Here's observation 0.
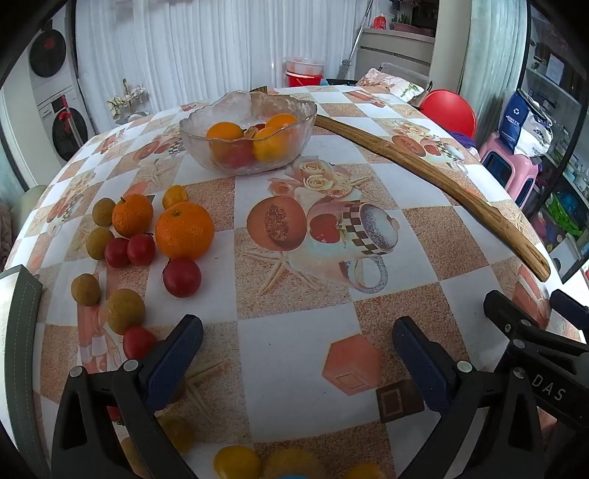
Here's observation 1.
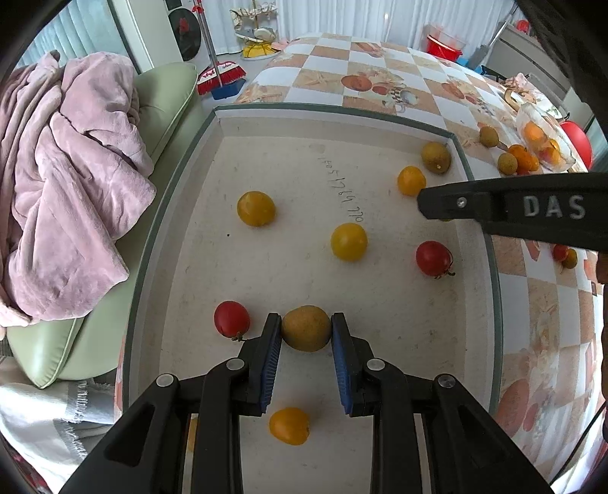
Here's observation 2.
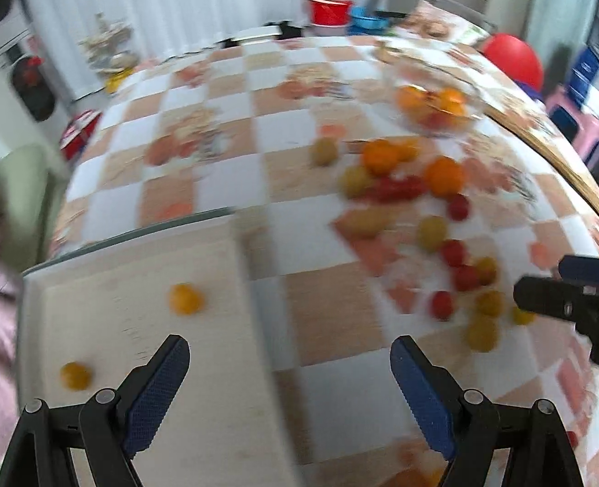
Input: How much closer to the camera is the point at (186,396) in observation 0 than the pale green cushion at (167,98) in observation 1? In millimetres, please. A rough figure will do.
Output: 348 millimetres
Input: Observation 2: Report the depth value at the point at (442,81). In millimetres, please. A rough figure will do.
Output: 293 millimetres
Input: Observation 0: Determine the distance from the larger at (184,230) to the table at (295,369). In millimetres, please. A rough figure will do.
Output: 96 millimetres
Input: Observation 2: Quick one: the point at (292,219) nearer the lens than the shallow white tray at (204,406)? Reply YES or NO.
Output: NO
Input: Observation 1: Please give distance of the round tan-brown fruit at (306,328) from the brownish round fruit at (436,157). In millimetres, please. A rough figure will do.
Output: 166 millimetres
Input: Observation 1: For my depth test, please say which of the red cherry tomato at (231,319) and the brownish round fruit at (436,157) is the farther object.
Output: the brownish round fruit
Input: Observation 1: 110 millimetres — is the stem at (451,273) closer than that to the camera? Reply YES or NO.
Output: NO
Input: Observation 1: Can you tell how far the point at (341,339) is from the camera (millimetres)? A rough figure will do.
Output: 97 millimetres
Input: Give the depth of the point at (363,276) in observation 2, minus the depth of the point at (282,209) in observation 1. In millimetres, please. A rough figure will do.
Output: 44 millimetres
